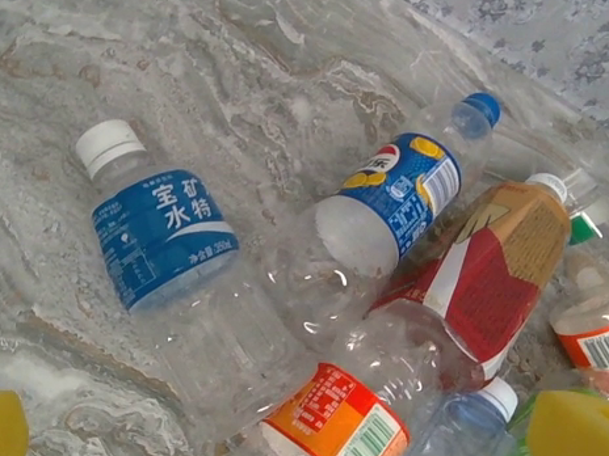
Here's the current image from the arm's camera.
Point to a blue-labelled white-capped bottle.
(x=158, y=233)
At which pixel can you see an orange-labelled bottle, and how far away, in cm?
(x=339, y=417), 23.4 cm
